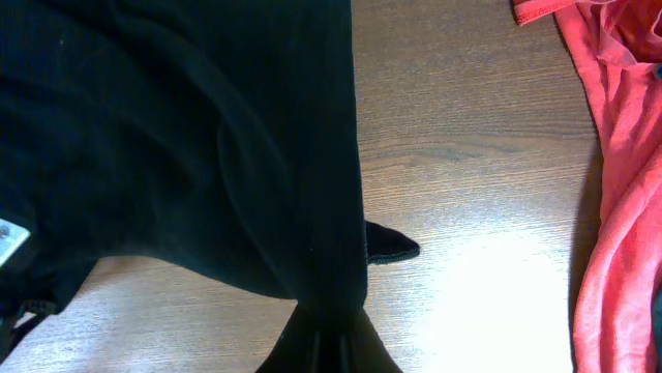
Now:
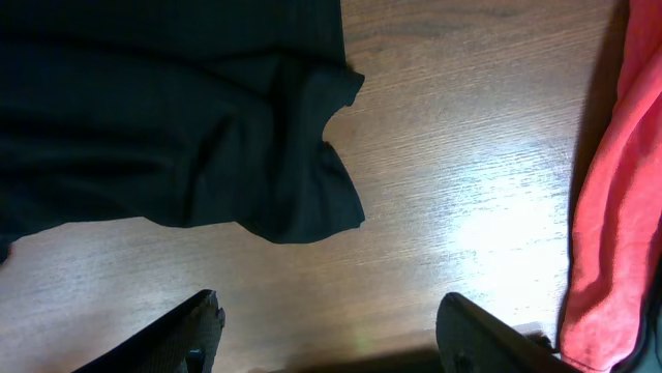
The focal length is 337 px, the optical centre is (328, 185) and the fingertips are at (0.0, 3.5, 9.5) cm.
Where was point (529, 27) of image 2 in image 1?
[527, 161]
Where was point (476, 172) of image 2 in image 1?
[485, 271]
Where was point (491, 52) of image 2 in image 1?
[499, 176]
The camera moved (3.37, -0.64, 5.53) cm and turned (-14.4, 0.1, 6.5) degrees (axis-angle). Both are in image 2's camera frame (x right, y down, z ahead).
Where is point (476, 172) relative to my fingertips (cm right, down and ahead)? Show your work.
In image 1: (485, 271)
Lens distortion: small
With the camera's turn undone = (485, 271) rotated by (14.4, -0.1, -6.5) degrees = (484, 167)
Disparity in x = 484 − 476 = 8 px, too small to triangulate
Depth ≈ 28.3 cm
Right of the camera = (x − centre x) × depth / focal length = (476 − 328) × 28.3 / 337 = 12.4 cm
Down from the camera = (y − centre y) × depth / focal length = (172 − 185) × 28.3 / 337 = -1.1 cm
From the fingertips = (right, down, depth) − fingertips = (12.4, -1.1, 28.3) − (0.0, 3.5, 9.5) = (12.4, -4.6, 18.8) cm
Between the fingers? no
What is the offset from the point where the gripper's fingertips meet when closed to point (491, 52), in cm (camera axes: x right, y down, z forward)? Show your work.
In image 1: (499, 176)
Lens distortion: small, but the point shifts too little to triangulate reliably
Depth ≈ 24.7 cm
Right of the camera ≈ 12.1 cm
Down from the camera ≈ -9.9 cm
From the fingertips = (right, down, depth) − fingertips = (12.1, -9.9, 24.7) − (0.0, 3.5, 9.5) = (12.1, -13.4, 15.2) cm
Between the fingers? no
